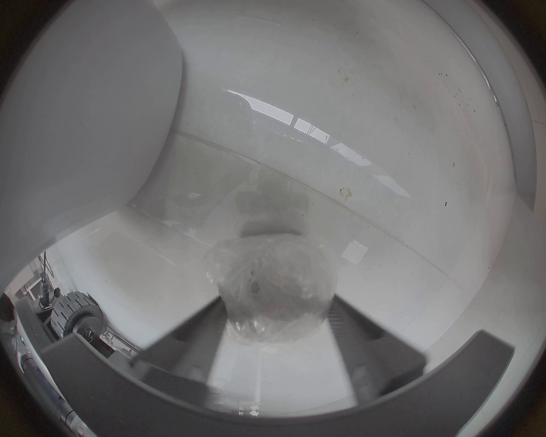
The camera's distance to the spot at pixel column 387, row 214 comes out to 10.7 cm.
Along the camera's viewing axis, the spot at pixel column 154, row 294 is 12.7 cm out.
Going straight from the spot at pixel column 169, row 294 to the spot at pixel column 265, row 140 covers 17.3 cm.
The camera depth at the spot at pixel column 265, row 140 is 9.3 cm.
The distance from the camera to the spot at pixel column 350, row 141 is 9.2 cm.
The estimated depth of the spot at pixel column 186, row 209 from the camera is 10.6 cm.
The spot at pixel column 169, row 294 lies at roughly 12.6 cm from the camera.
